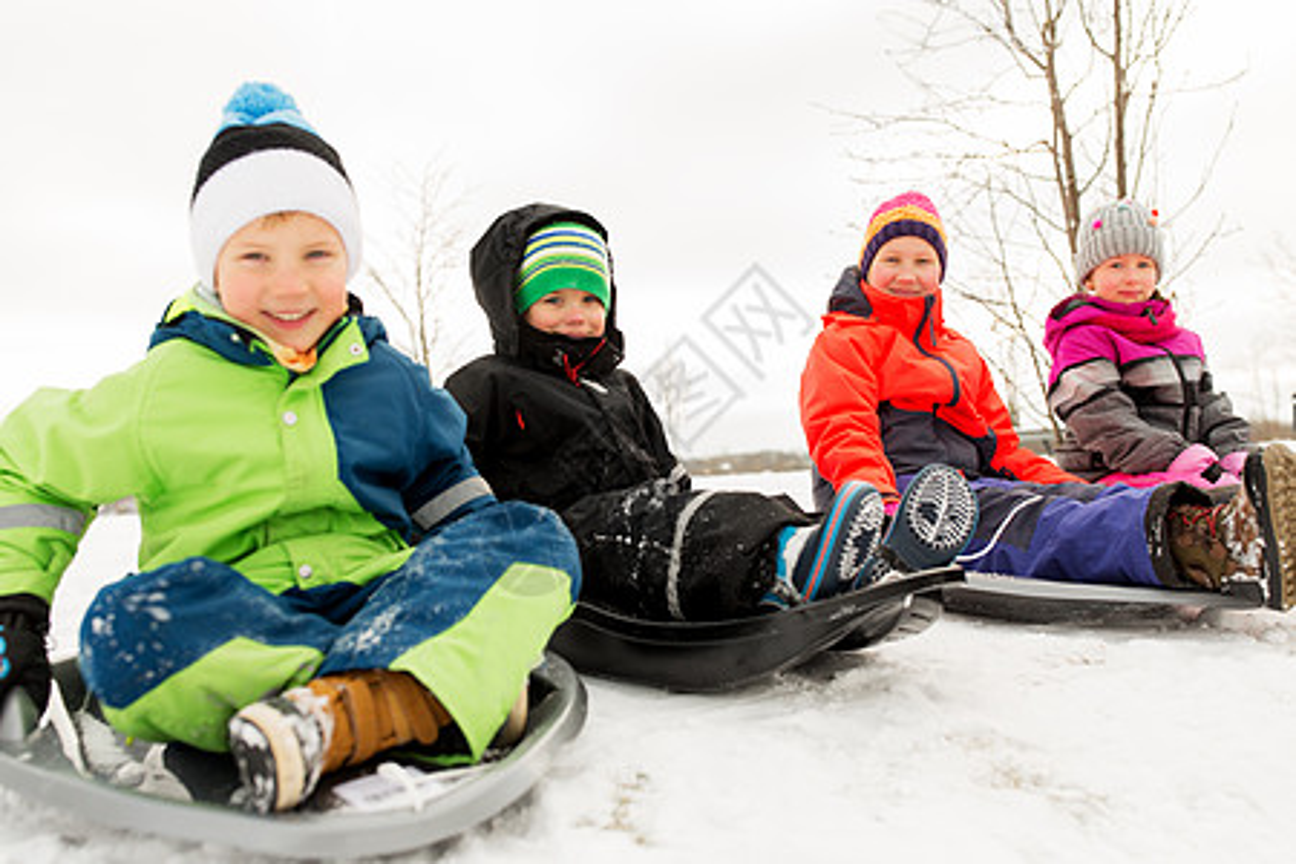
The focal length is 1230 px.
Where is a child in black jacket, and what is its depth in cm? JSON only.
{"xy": [632, 465], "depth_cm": 210.8}
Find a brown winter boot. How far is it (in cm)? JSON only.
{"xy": [372, 712], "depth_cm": 130.6}
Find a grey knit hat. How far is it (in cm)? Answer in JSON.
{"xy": [1118, 237], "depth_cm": 285.9}
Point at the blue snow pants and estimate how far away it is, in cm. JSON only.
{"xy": [329, 629], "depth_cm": 142.7}
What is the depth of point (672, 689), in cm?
181.7
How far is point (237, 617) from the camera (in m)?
1.340
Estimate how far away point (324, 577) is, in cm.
155.7
